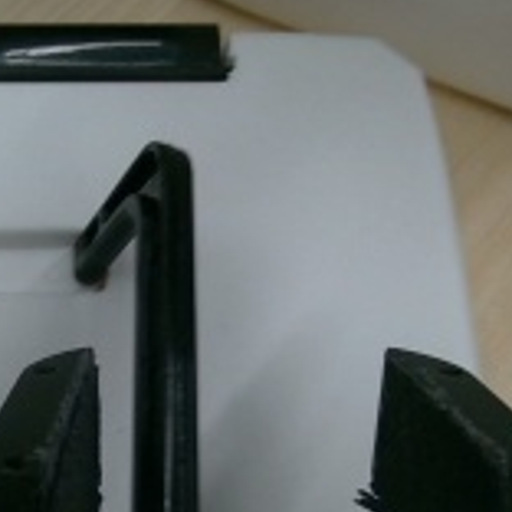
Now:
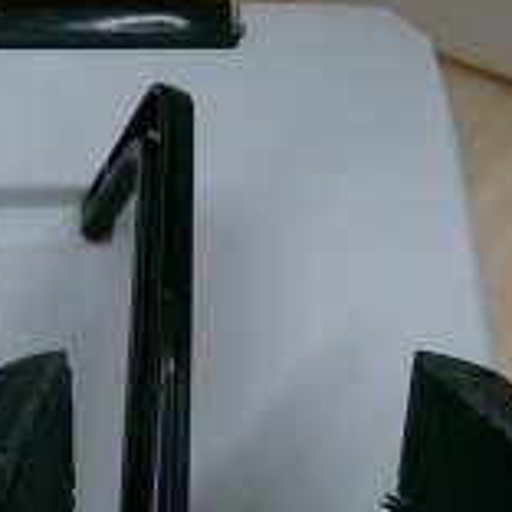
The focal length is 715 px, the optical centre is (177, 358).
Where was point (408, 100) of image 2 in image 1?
[400, 135]
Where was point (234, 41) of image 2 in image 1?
[225, 73]
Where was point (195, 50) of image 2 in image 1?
[185, 84]
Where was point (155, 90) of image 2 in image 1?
[152, 149]
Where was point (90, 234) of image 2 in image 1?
[83, 279]
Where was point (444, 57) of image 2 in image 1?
[434, 85]
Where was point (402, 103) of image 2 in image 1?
[394, 138]
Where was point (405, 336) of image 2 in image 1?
hidden
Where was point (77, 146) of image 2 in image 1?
[68, 185]
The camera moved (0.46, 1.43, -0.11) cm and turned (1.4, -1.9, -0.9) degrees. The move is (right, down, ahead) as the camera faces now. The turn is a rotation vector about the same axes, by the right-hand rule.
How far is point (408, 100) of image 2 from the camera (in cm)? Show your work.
In image 1: (400, 135)
Lens distortion: small
Corrected for the turn = (400, 135) rotated by (-1.4, 1.9, 0.9) degrees = (428, 155)
Parallax in y = 155 - 100 = 55 px
Pixels from centre = 155 - 358 = -203 px
Depth = (focal length × move down - pixels from centre × move ahead) / parallax = (715 × 1.43 - (-203) × (-0.11)) / 55 = (1022.45 - 22.33) / 55 = 1000.12 / 55 = 18.2 cm
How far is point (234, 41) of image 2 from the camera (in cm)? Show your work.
In image 1: (225, 73)
Lens distortion: small
Corrected for the turn = (225, 73) rotated by (-1.4, 1.9, 0.9) degrees = (253, 93)
Parallax in y = 93 - 41 = 52 px
Pixels from centre = 93 - 358 = -265 px
Depth = (focal length × move down - pixels from centre × move ahead) / parallax = (715 × 1.43 - (-265) × (-0.11)) / 52 = (1022.45 - 29.15) / 52 = 993.3 / 52 = 19.1 cm
